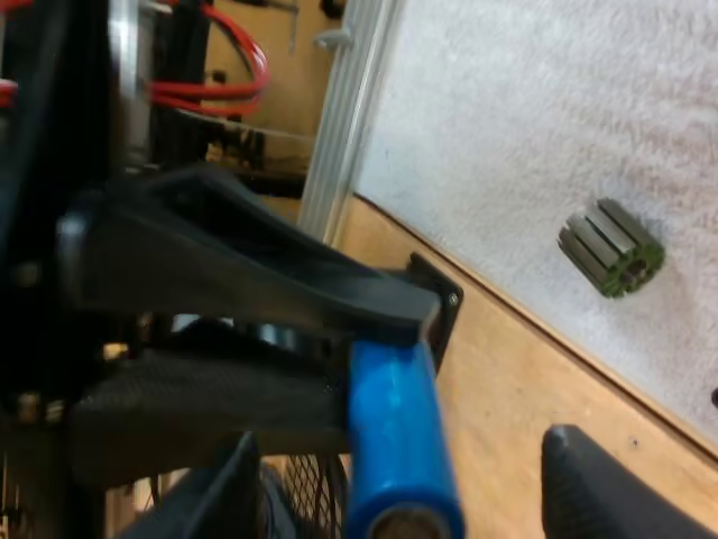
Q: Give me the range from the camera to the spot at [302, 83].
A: 2415 mm.
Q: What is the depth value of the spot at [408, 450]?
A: 108 mm.
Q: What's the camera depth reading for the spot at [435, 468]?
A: 105 mm.
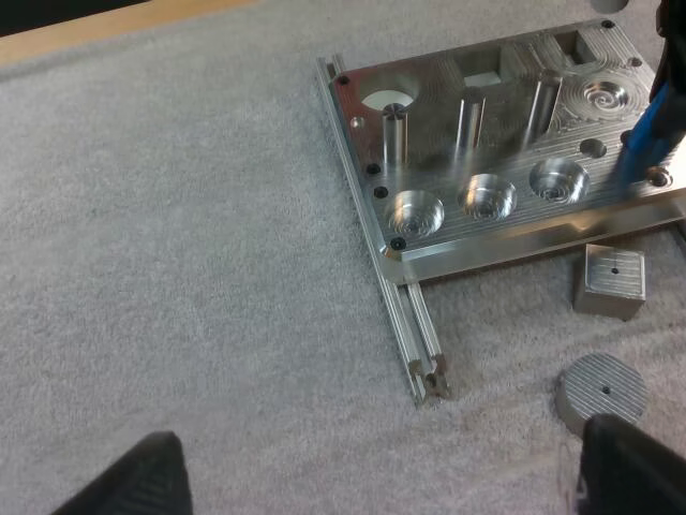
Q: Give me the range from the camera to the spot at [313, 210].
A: 522 mm.
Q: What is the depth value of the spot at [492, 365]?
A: 443 mm.
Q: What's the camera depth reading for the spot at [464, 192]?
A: 453 mm.
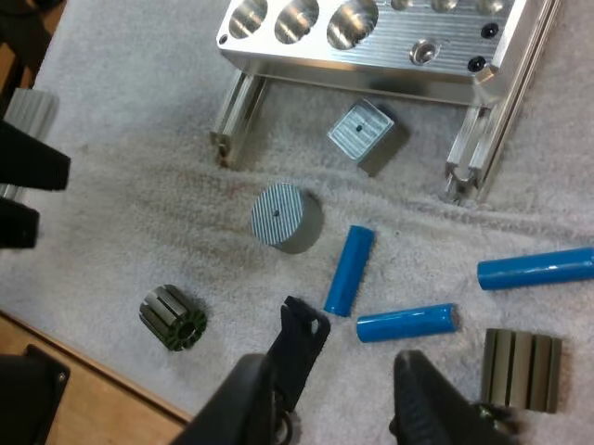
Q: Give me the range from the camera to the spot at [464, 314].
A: 358 mm.
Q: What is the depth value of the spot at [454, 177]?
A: 373 mm.
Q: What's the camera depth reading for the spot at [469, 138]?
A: 367 mm.
